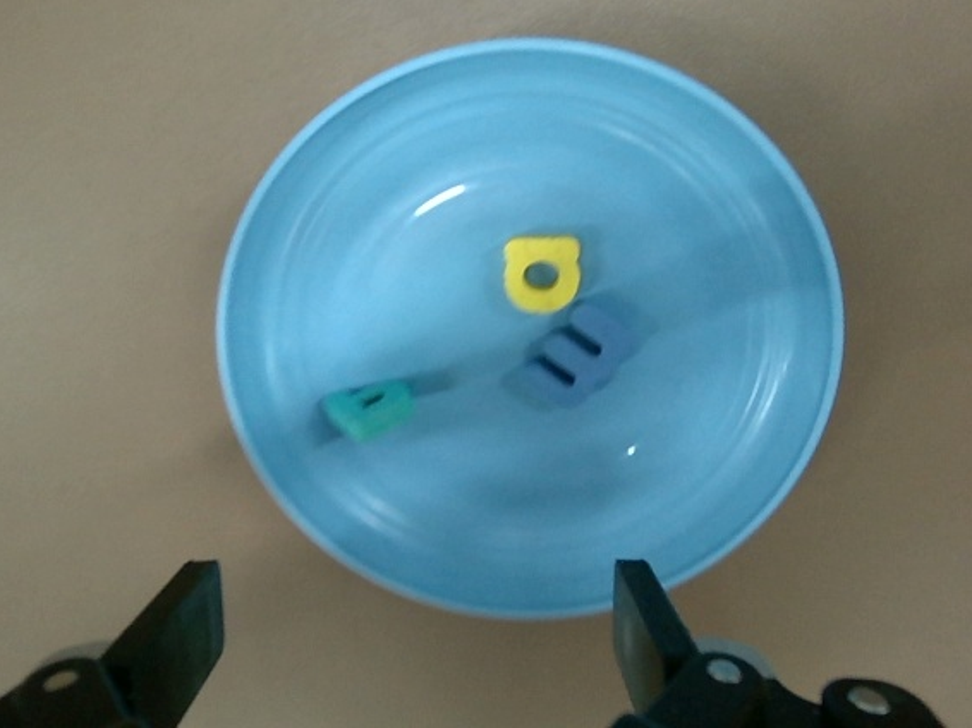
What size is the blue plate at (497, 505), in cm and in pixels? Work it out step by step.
True size: about 19.4 cm
Edges: (218, 328), (842, 328)
Size in pixels = 842 - 218 = 624 px
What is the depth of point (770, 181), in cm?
19.1
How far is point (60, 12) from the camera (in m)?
0.208
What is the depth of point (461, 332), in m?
0.229
